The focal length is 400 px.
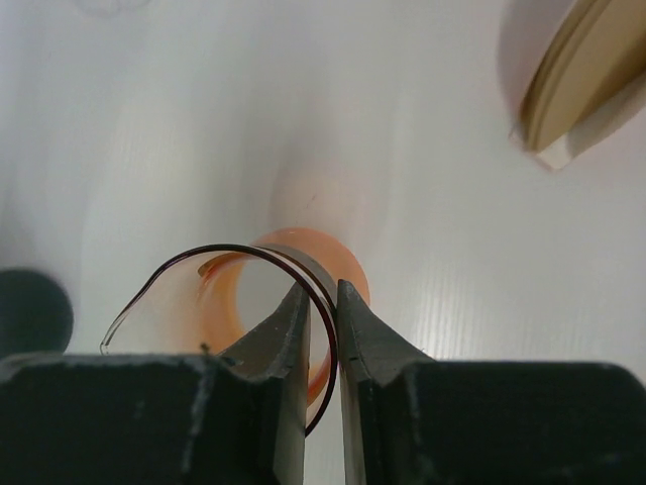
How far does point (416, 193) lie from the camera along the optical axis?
30.4 cm

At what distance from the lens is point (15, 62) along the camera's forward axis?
0.333 metres

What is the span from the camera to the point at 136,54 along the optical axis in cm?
32.7

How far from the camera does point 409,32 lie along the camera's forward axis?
314mm

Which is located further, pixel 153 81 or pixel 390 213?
pixel 153 81

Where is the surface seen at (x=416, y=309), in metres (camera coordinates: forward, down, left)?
(0.297, 0.049, -0.067)

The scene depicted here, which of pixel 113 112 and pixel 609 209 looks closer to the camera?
pixel 609 209

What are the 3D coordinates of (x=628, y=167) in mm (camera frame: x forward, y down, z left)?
(296, -59, -228)

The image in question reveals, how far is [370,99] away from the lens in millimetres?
312

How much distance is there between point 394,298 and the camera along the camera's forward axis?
0.979ft

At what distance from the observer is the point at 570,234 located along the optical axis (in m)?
0.294

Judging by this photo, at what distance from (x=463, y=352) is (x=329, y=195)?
0.509 feet

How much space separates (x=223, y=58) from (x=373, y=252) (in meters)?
0.201

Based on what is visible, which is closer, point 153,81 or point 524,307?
point 524,307

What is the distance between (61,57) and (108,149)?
0.305ft

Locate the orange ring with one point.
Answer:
[348,272]

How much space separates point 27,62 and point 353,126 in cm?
28.4

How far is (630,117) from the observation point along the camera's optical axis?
279 millimetres
